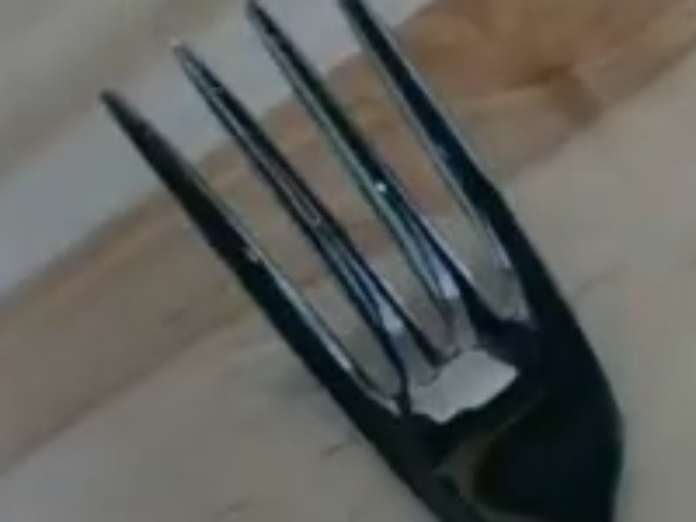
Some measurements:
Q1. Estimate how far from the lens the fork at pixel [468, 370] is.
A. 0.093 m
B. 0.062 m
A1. A.

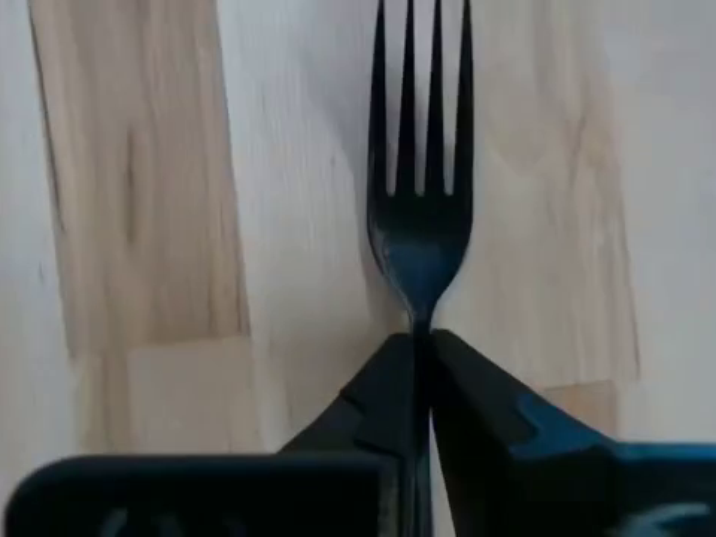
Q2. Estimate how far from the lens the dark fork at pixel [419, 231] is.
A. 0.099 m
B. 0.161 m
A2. A.

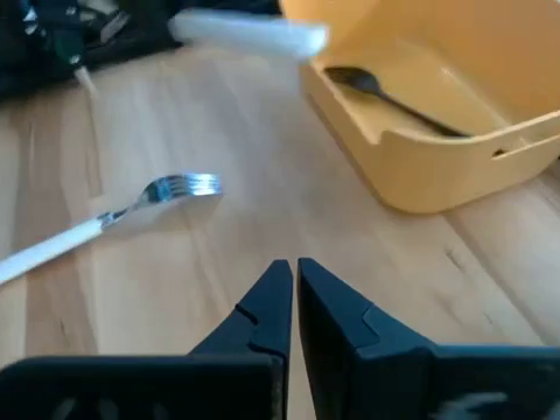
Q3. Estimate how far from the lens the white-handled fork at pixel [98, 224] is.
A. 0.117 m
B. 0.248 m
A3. B.

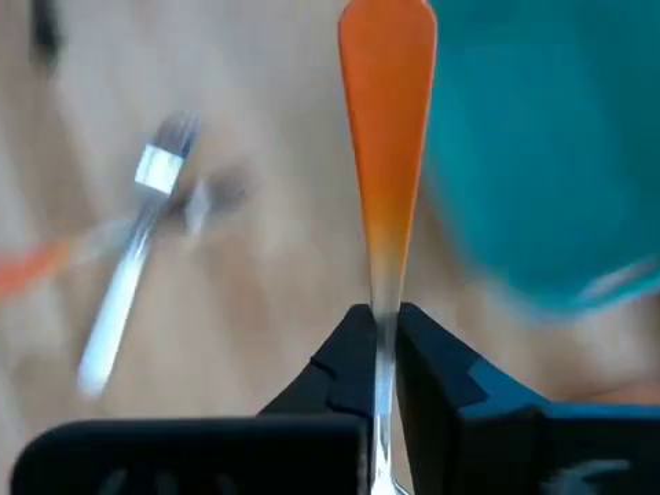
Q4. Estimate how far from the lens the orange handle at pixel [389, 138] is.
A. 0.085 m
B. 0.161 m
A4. A.

